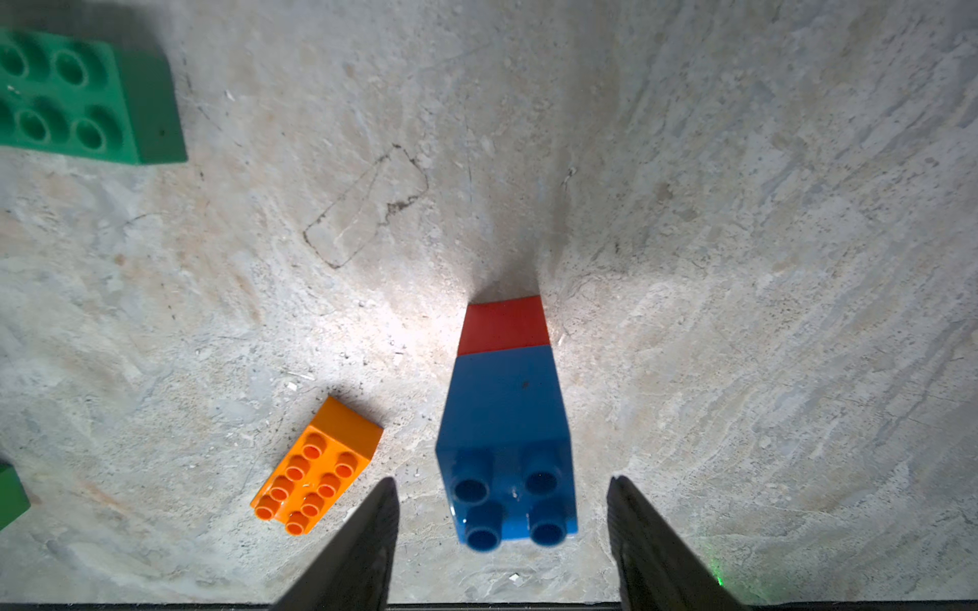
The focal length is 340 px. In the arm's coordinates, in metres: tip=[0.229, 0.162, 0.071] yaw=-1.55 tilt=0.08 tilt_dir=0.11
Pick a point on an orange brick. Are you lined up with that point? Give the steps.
Orange brick: pixel (331, 454)
Going straight down, the gripper lands at: (500, 497)
Offset right in the picture: about -0.078 m
Offset up in the picture: about -0.037 m (measured in the arm's xy plane; from this camera angle, the point appears above the landing spot)
Picture right, in the arm's axes = (cos(yaw), sin(yaw)) = (cos(-1.55), sin(-1.55)) = (0.021, -1.000)
Picture up, in the arm's axes = (-sin(yaw), cos(yaw)) = (1.000, 0.021)
Move = offset right * picture right + offset up * picture up = -0.078 * (0.021, -1.000) + (-0.037) * (1.000, 0.021) = (-0.039, 0.077) m
Target = tip + move = (0.229, 0.162) + (-0.039, 0.077) = (0.190, 0.239) m
Length of the move = sqrt((-0.039)^2 + 0.077^2) = 0.086 m
Lined up (within 0.02 m)? 0.086 >= 0.02, so no
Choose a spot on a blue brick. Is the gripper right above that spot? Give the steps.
Blue brick: pixel (504, 436)
Going straight down, the gripper lands at: (500, 497)
Offset right in the picture: about 0.001 m
Offset up in the picture: about 0.026 m
Picture right, in the arm's axes = (cos(yaw), sin(yaw)) = (cos(-1.55), sin(-1.55)) = (0.021, -1.000)
Picture up, in the arm's axes = (-sin(yaw), cos(yaw)) = (1.000, 0.021)
Move = offset right * picture right + offset up * picture up = 0.001 * (0.021, -1.000) + 0.026 * (1.000, 0.021) = (0.026, 0.000) m
Target = tip + move = (0.229, 0.162) + (0.026, 0.000) = (0.255, 0.162) m
Length of the move = sqrt(0.026^2 + 0.000^2) = 0.026 m
Lined up (within 0.02 m)? 0.026 >= 0.02, so no
